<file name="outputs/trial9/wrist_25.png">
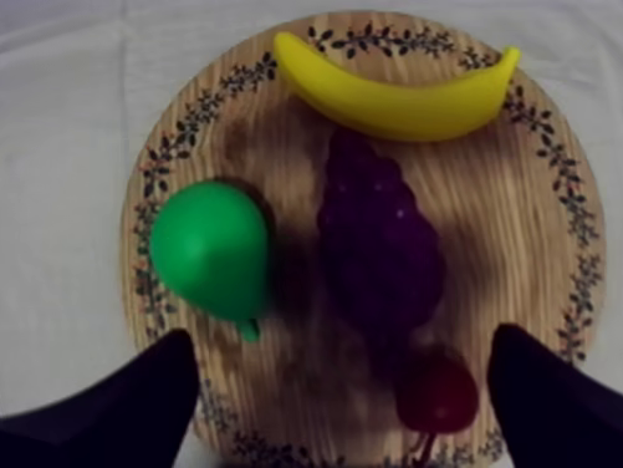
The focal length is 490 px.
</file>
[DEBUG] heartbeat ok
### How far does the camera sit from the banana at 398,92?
0.253 meters

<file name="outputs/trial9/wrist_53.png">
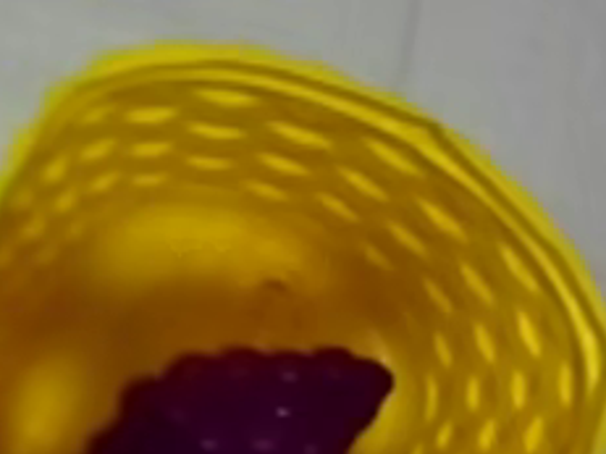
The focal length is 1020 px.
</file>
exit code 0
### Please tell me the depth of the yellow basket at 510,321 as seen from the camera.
0.295 meters

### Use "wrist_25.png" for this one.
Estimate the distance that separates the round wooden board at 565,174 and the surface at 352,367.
0.178 meters

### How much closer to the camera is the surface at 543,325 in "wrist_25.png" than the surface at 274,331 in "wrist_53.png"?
0.072 meters

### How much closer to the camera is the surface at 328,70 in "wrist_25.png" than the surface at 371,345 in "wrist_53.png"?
0.096 meters

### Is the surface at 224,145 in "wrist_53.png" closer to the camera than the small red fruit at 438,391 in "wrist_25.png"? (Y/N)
N

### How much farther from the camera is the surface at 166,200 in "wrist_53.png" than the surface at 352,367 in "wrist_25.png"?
0.055 meters

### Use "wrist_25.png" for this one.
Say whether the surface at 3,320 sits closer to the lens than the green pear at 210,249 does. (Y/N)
N

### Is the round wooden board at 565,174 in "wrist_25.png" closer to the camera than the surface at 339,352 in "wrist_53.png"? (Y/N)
Y

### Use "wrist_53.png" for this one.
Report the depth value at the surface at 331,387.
0.305 meters

